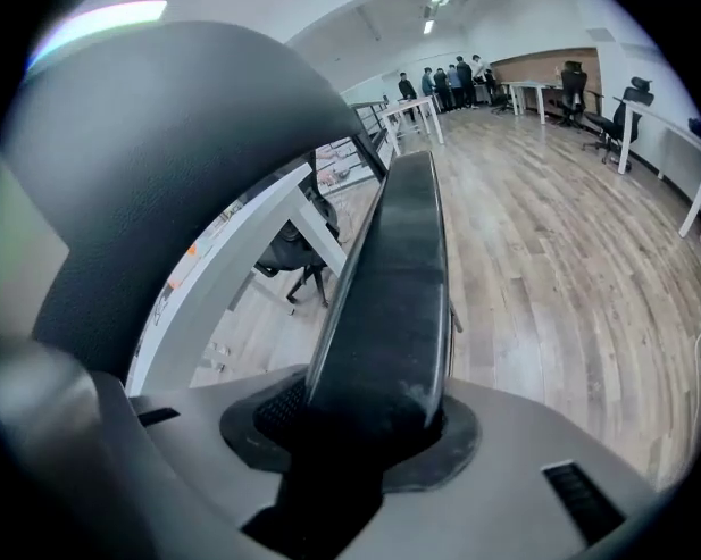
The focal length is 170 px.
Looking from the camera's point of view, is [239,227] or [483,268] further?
[483,268]

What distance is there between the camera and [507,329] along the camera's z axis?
55.2 cm

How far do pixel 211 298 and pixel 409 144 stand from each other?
12.160 feet

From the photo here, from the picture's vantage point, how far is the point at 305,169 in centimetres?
36.3

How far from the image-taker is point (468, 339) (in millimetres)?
623

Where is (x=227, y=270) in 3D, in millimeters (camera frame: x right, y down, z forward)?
(-198, -14, 241)

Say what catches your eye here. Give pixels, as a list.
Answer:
- chair (394, 297)

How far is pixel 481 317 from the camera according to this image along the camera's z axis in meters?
0.643

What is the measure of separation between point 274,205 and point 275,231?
5.5 centimetres

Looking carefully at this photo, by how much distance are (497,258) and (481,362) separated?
1.819 ft

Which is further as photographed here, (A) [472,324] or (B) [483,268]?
(B) [483,268]

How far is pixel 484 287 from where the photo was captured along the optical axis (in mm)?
705

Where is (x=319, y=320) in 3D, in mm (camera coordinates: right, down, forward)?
(-201, 269, 1097)

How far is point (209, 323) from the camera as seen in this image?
0.699ft

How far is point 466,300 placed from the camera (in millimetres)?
721

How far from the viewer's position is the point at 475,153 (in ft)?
4.776

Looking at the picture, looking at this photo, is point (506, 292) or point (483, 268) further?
point (483, 268)

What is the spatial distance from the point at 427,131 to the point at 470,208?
3079 mm
